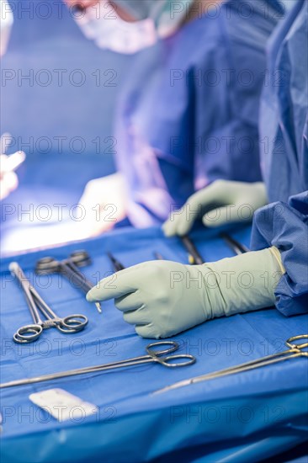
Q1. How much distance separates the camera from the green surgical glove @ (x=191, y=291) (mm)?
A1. 1104 mm

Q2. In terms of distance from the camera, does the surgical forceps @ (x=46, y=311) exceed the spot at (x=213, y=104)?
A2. no

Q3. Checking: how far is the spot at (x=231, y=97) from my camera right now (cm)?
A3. 149.5 cm

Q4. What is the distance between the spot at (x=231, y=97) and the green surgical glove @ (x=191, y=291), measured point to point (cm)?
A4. 50.1 cm

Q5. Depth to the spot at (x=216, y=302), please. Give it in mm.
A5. 1115 mm

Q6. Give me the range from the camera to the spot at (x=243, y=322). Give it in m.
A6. 1.114 m

